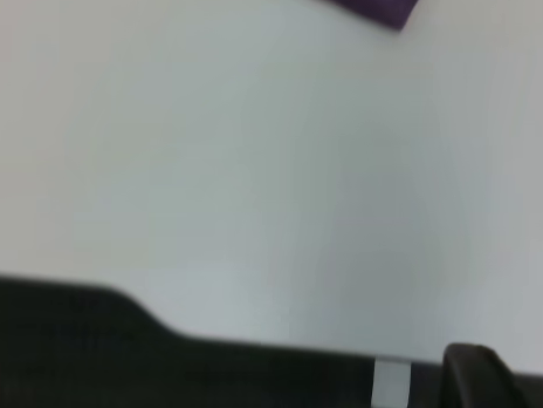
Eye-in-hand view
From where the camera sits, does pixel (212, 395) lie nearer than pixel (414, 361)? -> No
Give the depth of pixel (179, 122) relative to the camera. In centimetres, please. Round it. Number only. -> 48
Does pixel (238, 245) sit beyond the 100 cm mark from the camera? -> No
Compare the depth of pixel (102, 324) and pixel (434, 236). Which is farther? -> pixel (102, 324)
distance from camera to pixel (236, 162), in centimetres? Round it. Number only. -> 48
